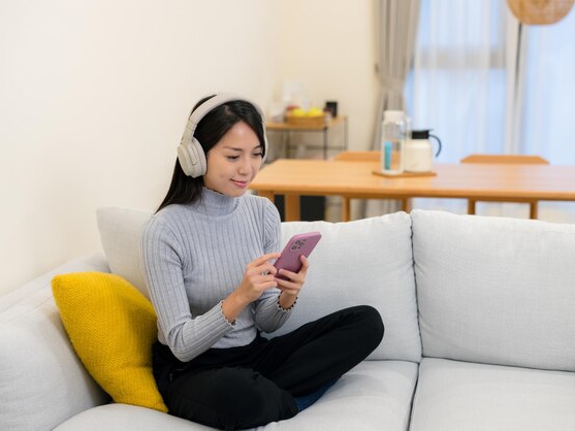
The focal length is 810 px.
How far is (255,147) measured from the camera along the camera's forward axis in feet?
6.27

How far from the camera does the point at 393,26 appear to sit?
5.26 meters

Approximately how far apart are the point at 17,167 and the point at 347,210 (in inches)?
81.6

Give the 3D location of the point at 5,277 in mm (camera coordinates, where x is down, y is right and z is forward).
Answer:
(164, -742, 2137)

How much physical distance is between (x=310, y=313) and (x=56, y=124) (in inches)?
36.4

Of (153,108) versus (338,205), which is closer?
(153,108)

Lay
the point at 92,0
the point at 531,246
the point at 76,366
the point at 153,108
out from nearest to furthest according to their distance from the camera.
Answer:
the point at 76,366 < the point at 531,246 < the point at 92,0 < the point at 153,108

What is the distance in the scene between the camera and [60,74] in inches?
94.0

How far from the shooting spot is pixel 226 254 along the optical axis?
1936 millimetres

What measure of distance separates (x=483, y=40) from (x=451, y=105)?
458mm

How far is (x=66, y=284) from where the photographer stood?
182 cm

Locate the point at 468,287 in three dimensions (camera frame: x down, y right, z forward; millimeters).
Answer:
(192, 484, 2169)

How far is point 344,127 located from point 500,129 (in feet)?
3.41

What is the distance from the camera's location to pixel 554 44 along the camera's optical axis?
513 centimetres

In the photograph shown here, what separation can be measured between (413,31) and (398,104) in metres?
0.48

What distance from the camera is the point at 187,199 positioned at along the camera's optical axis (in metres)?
1.92

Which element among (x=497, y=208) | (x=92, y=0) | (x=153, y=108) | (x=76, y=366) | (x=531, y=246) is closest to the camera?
(x=76, y=366)

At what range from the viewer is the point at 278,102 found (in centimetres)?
538

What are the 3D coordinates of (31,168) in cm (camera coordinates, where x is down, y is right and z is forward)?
(-13, -70, 223)

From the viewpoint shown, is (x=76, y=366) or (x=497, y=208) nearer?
(x=76, y=366)

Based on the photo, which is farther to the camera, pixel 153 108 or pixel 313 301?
pixel 153 108

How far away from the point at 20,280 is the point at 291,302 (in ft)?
2.58

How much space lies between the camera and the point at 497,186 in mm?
3222
